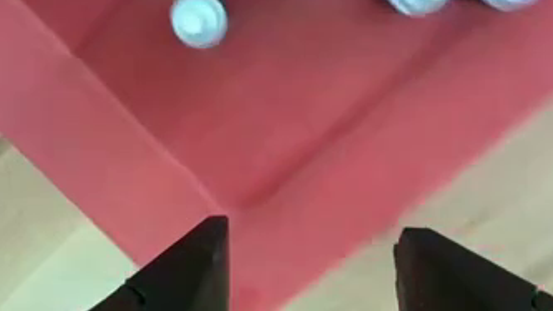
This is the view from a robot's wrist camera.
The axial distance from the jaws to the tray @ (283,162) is 11.5 centimetres.
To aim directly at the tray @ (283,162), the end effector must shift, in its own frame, down.
